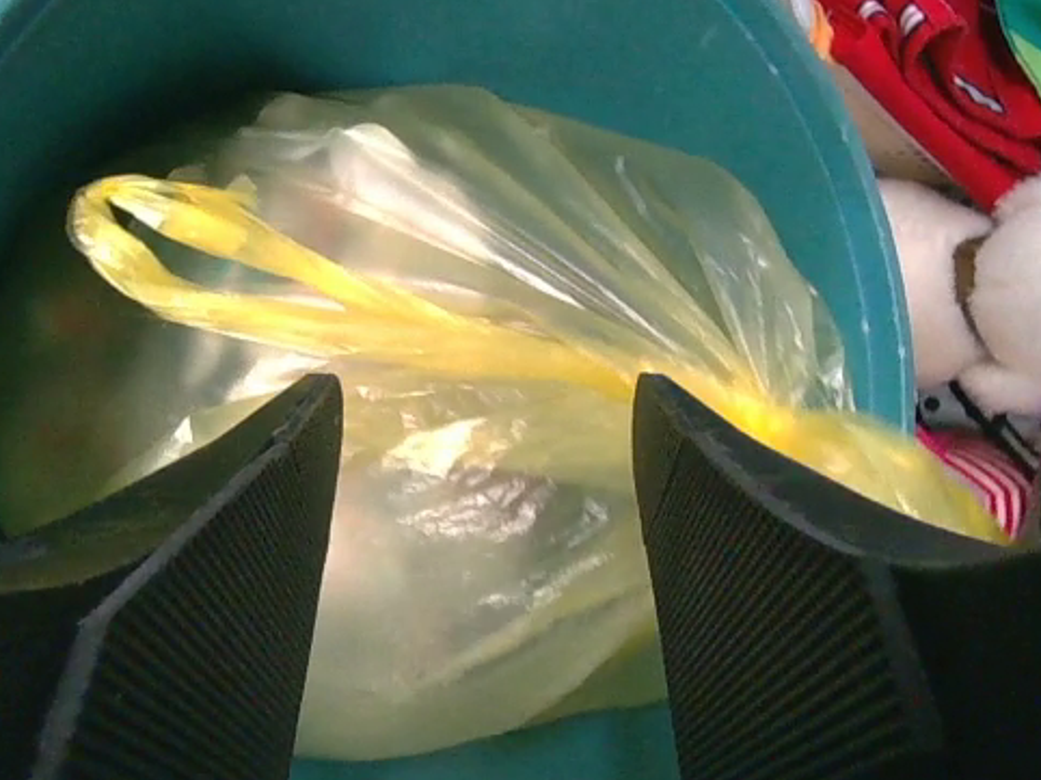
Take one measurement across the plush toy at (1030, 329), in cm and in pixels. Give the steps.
Real span ~ 14.6 cm
Opposite edges: (1025, 183), (1034, 414)
Span in pixels = sqrt((1034 - 1025)**2 + (414 - 183)**2) = 231 px
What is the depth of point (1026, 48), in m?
0.535
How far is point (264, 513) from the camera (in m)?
0.102
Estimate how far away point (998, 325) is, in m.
0.511
